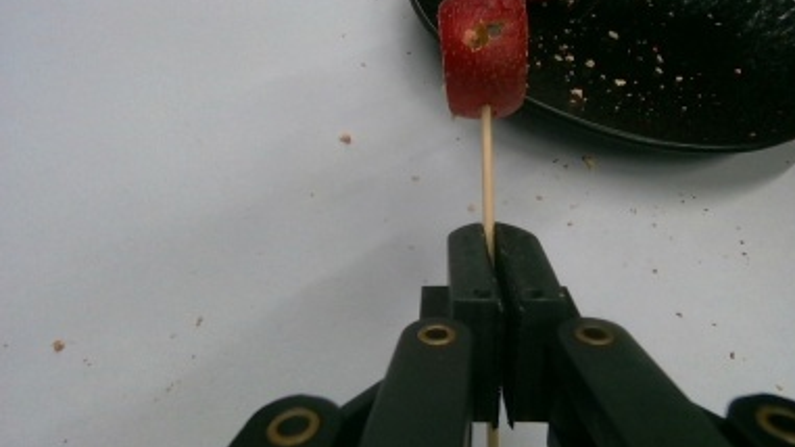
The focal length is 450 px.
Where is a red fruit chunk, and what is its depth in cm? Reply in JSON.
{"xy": [483, 19], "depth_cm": 8.4}
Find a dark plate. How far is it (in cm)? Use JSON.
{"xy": [687, 67], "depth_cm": 21.6}
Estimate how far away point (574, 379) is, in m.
0.064
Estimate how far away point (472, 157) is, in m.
0.178
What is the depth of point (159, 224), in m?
0.145
